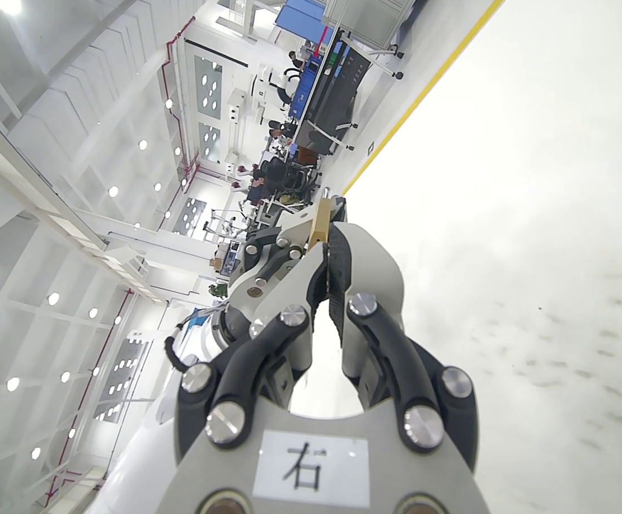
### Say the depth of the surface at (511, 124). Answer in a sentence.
The surface at (511, 124) is at a depth of 21.4 cm.

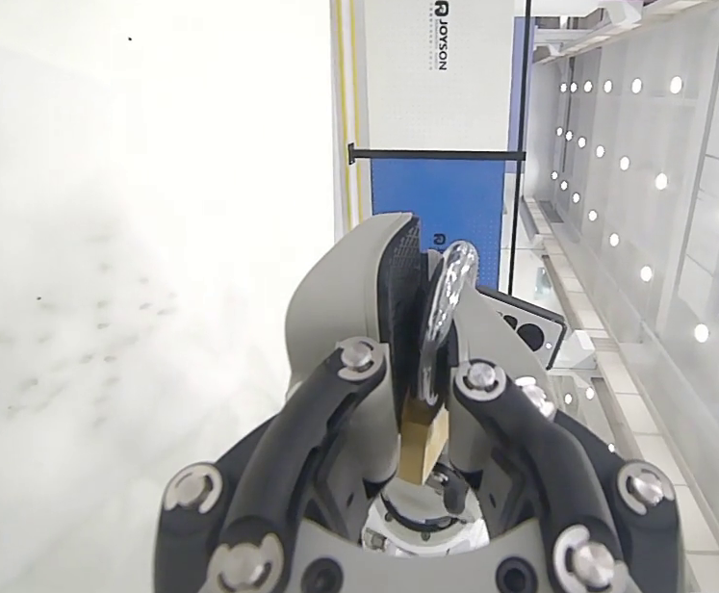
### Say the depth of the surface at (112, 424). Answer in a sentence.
The surface at (112, 424) is at a depth of 24.8 cm.

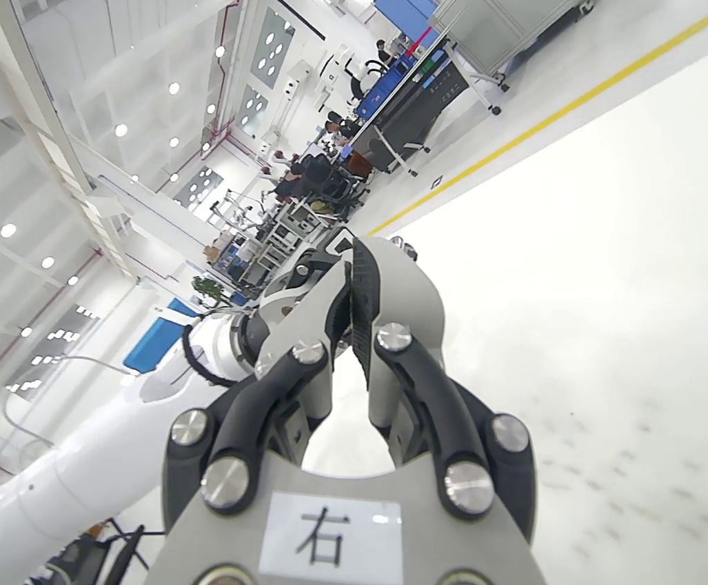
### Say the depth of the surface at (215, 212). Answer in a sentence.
The surface at (215, 212) is at a depth of 607.3 cm.

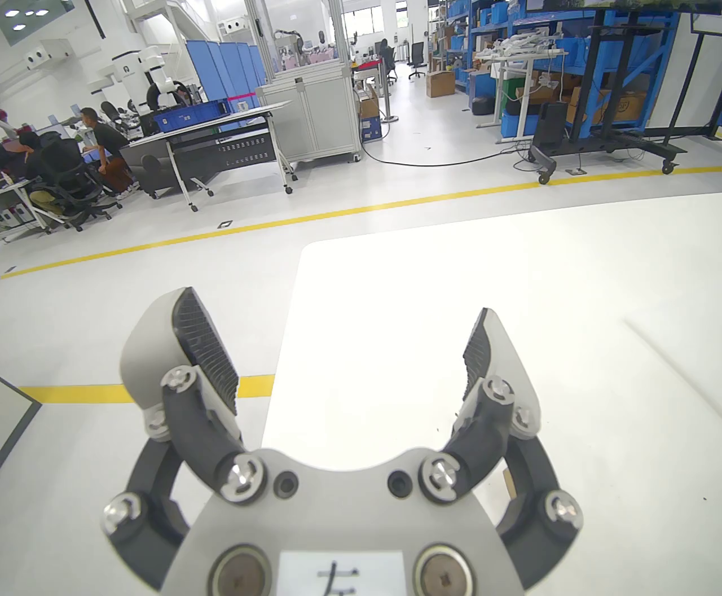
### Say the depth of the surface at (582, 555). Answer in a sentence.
The surface at (582, 555) is at a depth of 18.0 cm.

